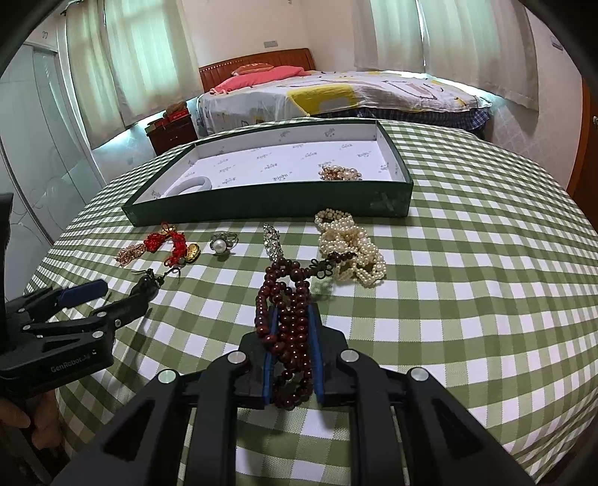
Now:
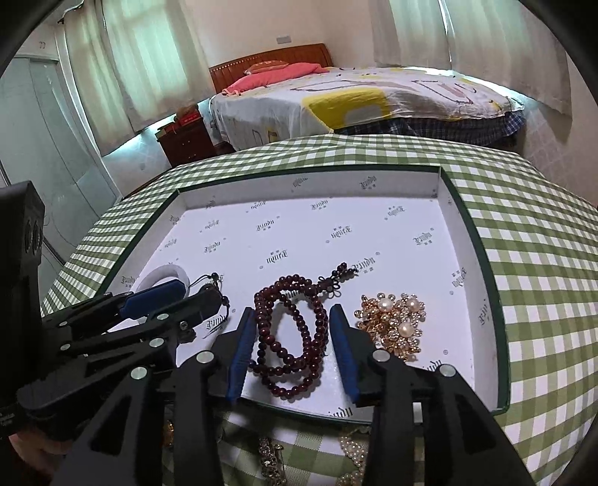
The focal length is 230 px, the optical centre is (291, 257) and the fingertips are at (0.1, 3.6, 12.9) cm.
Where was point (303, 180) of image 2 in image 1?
[287, 132]
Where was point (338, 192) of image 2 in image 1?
[310, 140]
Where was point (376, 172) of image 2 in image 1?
[334, 125]
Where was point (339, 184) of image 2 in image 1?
[311, 134]
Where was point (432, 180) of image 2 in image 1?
[372, 129]
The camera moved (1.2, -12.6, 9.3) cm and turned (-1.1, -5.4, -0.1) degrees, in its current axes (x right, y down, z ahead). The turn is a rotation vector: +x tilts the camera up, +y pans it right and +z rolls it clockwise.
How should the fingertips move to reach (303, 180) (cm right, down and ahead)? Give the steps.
In image 1: (287, 132)
Lens distortion: too large to triangulate
Estimated depth ≈ 23.5 cm
Right of the camera ≈ 1.3 cm
Down from the camera ≈ -8.1 cm
Offset = (right, down, depth) − fingertips = (1.3, -8.1, 23.5) − (0.1, 3.6, 12.9) = (1.2, -11.7, 10.6) cm
Between the fingers? no
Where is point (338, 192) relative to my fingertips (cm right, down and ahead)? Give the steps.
In image 1: (310, 140)
Lens distortion: too large to triangulate
Estimated depth ≈ 23.2 cm
Right of the camera ≈ 5.0 cm
Down from the camera ≈ -6.8 cm
Offset = (right, down, depth) − fingertips = (5.0, -6.8, 23.2) − (0.1, 3.6, 12.9) = (4.9, -10.4, 10.3) cm
Between the fingers? no
